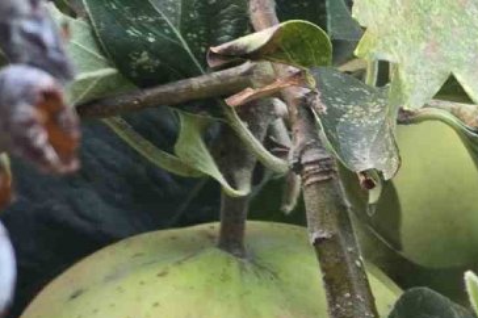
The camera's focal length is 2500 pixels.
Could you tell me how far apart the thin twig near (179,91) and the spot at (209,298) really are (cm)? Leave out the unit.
4.2
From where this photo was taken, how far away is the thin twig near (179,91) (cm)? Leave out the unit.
48.4
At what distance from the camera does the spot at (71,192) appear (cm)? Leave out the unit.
58.2
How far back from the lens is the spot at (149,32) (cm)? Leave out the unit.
48.6
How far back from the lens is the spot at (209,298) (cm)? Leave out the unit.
49.8
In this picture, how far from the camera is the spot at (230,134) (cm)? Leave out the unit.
51.0
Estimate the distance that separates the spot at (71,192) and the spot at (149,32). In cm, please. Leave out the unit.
9.9
